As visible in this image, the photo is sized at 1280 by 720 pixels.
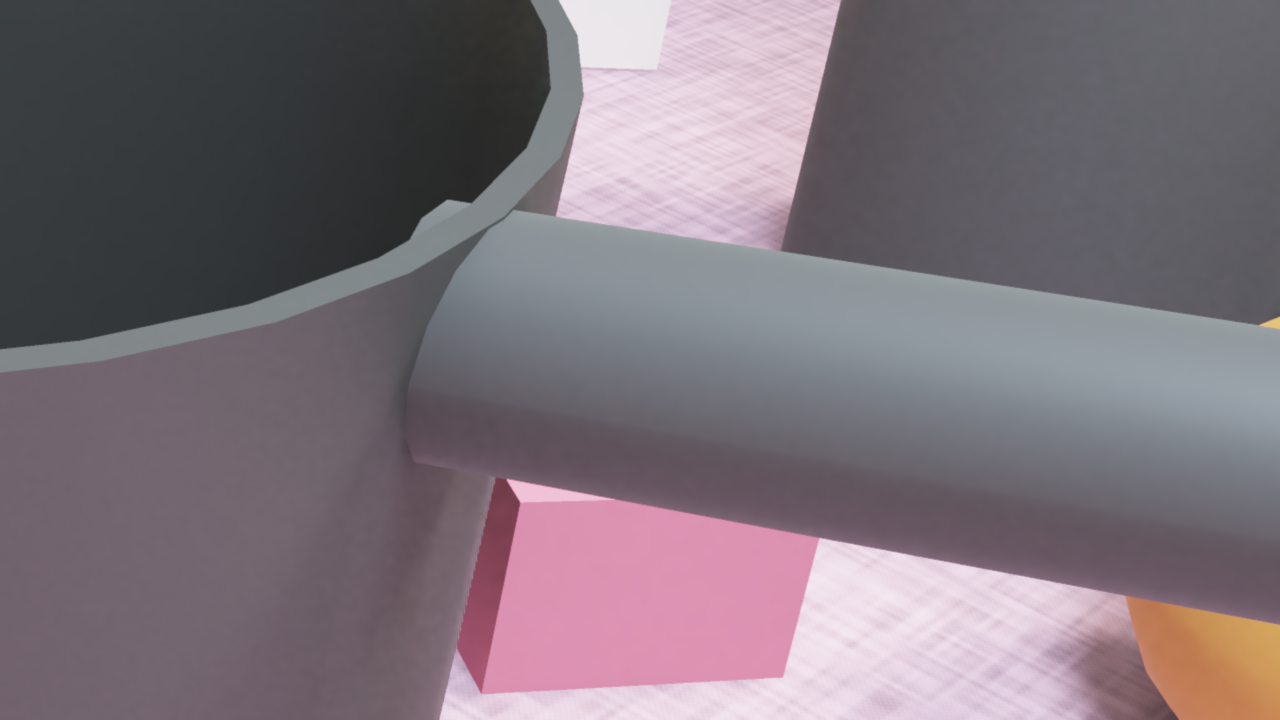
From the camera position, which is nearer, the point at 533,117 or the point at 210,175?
the point at 533,117

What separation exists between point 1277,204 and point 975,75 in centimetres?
4.7

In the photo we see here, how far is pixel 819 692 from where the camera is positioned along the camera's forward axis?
1.159ft

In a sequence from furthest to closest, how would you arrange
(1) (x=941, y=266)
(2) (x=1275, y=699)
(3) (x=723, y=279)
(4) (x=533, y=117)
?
(1) (x=941, y=266) > (2) (x=1275, y=699) > (4) (x=533, y=117) > (3) (x=723, y=279)

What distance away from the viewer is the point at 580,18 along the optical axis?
51.7cm

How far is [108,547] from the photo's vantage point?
0.670ft

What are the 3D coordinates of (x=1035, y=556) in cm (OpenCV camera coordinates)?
(2.9, 1.5, 21.2)

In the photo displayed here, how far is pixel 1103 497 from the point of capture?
0.21m

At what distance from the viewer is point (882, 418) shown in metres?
0.21

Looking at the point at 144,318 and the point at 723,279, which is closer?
the point at 723,279

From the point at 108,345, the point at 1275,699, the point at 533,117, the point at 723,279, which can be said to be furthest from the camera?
the point at 1275,699

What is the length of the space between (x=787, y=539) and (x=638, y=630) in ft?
0.07

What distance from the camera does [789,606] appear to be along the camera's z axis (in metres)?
0.35

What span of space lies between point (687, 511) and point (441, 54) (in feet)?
0.29

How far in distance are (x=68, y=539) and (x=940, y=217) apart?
23.2cm

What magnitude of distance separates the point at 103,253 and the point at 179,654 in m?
0.14

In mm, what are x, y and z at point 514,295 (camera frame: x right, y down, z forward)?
(-10, -5, 222)

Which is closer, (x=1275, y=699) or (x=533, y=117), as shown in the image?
(x=533, y=117)

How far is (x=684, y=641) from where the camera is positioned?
1.134 ft

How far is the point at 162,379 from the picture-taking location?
0.656ft

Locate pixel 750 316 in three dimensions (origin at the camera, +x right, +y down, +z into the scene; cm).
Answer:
(0.8, -0.3, 21.6)

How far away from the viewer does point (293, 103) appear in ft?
1.05
